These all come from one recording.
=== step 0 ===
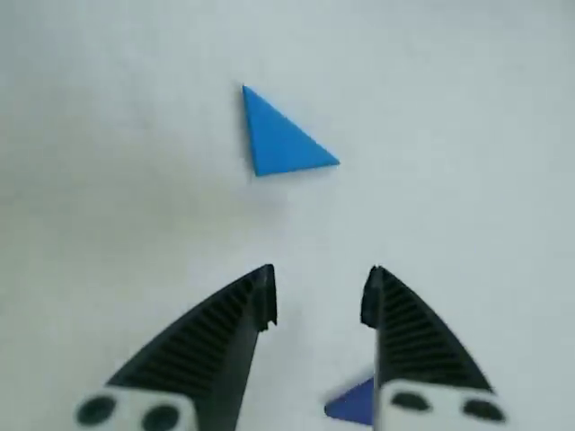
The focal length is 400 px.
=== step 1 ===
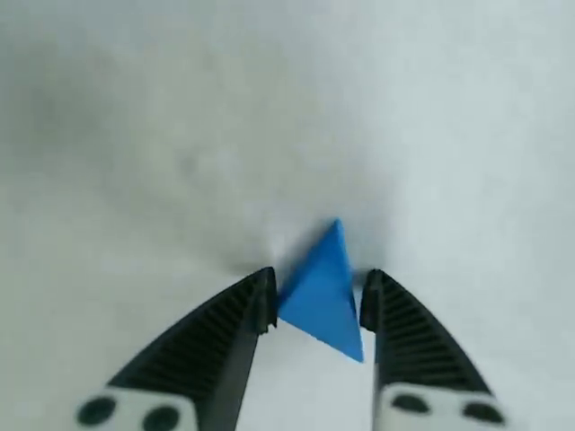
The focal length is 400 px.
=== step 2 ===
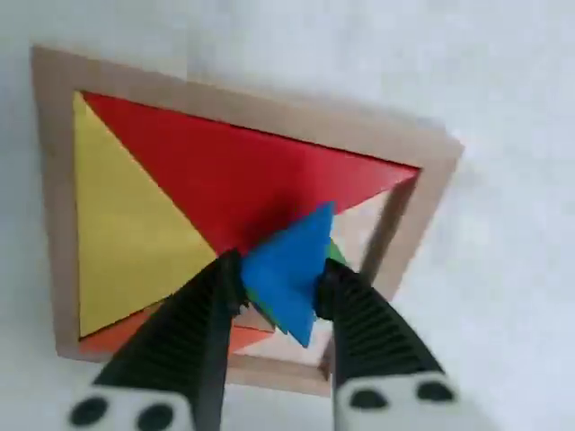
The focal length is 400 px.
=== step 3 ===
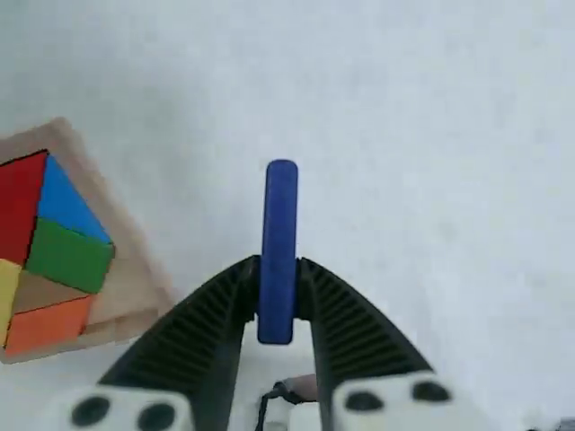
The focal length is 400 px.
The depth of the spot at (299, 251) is two hundred five millimetres.
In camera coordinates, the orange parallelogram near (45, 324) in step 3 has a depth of two hundred twenty-one millimetres.
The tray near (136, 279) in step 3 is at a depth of two hundred twelve millimetres.
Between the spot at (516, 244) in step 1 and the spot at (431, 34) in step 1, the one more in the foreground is the spot at (431, 34) in step 1.
